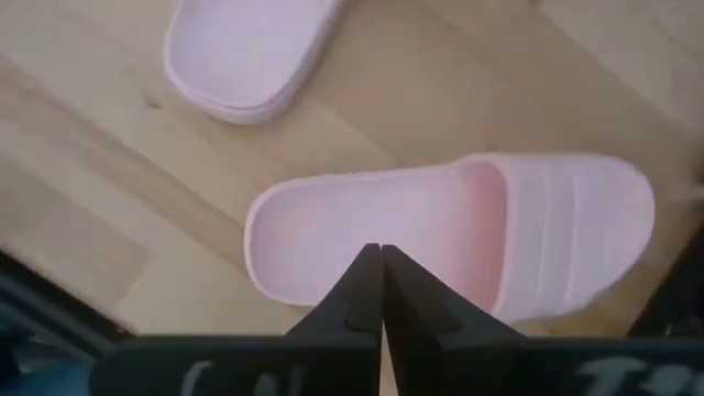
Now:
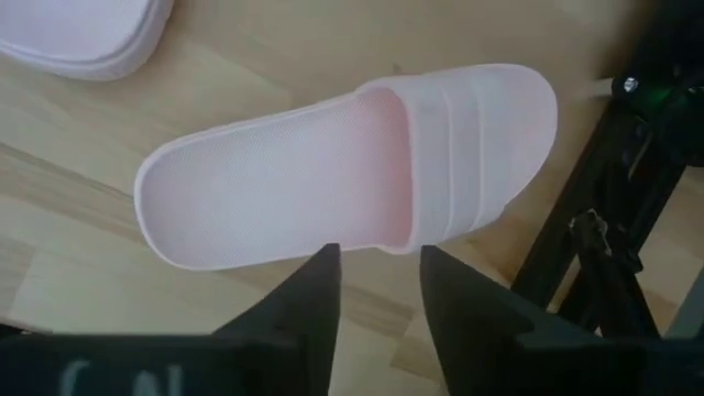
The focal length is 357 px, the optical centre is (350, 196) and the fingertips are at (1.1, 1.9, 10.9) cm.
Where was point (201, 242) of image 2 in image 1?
[293, 275]
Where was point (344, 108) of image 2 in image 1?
[443, 175]
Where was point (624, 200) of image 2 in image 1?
out of view
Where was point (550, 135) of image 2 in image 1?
[646, 230]
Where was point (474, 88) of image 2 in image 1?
[572, 174]
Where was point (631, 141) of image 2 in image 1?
out of view
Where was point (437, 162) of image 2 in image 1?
[530, 237]
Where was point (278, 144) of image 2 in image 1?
[379, 198]
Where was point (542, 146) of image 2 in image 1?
[638, 239]
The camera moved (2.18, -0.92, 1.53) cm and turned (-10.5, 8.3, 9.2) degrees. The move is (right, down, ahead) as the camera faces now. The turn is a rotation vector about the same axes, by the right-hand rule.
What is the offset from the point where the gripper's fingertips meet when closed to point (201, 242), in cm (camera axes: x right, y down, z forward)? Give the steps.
Match in image 1: (293, 275)
Lens distortion: small
Corrected for the turn = (293, 275) rotated by (10.5, -8.3, -9.2) degrees = (249, 222)
Parallax in x = 249 - 201 = 48 px
Pixels from centre = 249 - 350 = -101 px
Depth = (focal length · move right - pixels from centre · move ahead) / parallax = (357 · 2.18 - (-101) · 1.53) / 48 = (778.26 - (-154.53)) / 48 = 932.79 / 48 = 19.4 cm
Right of the camera = (x - centre x) · depth / focal length = (201 - 350) · 19.4 / 357 = -8.1 cm
Down from the camera = (y - centre y) · depth / focal length = (242 - 196) · 19.4 / 357 = 2.5 cm
From the fingertips = (right, down, depth) - fingertips = (-8.1, 2.5, 19.4) - (1.1, 1.9, 10.9) = (-9.2, 0.6, 8.5) cm
Would closing now pinch that exact spot? no
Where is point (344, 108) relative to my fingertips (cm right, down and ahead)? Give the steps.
Match in image 1: (443, 175)
Lens distortion: small
Corrected for the turn = (443, 175) rotated by (10.5, -8.3, -9.2) degrees = (382, 99)
Parallax in x = 382 - 344 = 38 px
Pixels from centre = 382 - 350 = 32 px
Depth = (focal length · move right - pixels from centre · move ahead) / parallax = (357 · 2.18 - 32 · 1.53) / 38 = (778.26 - 48.96) / 38 = 729.3 / 38 = 19.2 cm
Right of the camera = (x - centre x) · depth / focal length = (344 - 350) · 19.2 / 357 = -0.3 cm
Down from the camera = (y - centre y) · depth / focal length = (108 - 196) · 19.2 / 357 = -4.7 cm
From the fingertips = (right, down, depth) - fingertips = (-0.3, -4.7, 19.2) - (1.1, 1.9, 10.9) = (-1.4, -6.6, 8.3) cm
Would closing now pinch that exact spot? no
